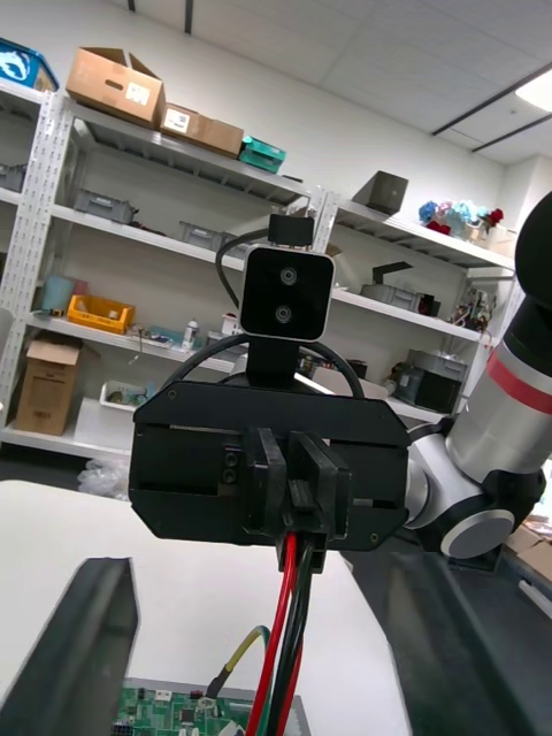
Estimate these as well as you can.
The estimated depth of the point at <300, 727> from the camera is 14.2 inches.
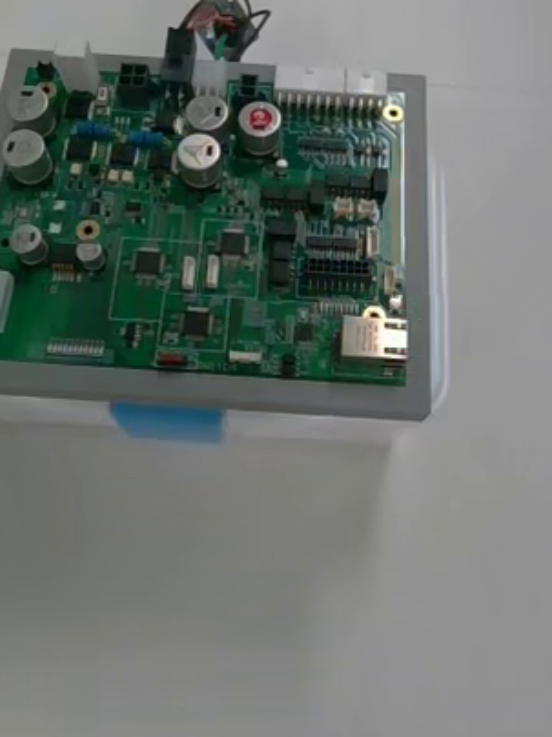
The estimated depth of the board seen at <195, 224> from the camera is 11.6 inches.
